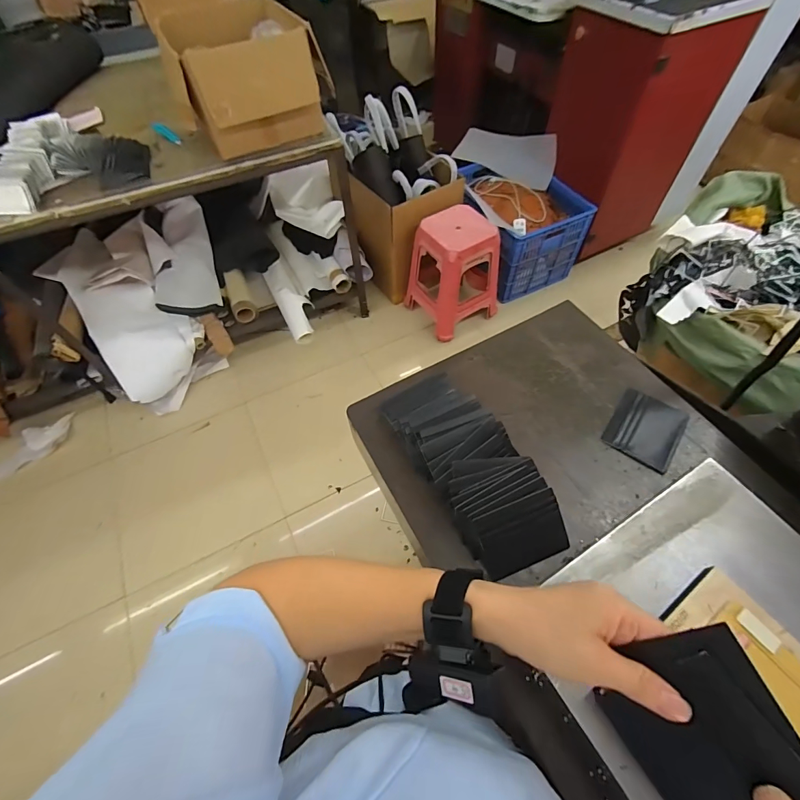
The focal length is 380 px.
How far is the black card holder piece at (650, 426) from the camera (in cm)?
52.0
